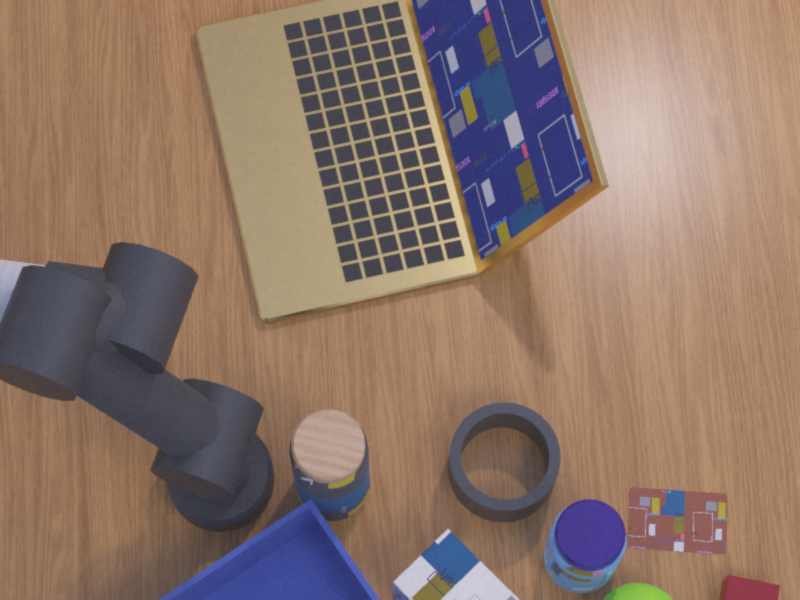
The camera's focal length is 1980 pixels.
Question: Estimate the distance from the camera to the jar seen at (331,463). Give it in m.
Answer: 1.59m

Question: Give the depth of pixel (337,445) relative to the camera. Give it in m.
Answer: 1.60m

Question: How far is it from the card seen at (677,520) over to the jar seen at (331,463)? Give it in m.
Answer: 0.33m

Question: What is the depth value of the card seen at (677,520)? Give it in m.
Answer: 1.73m

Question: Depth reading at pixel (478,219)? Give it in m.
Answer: 1.79m

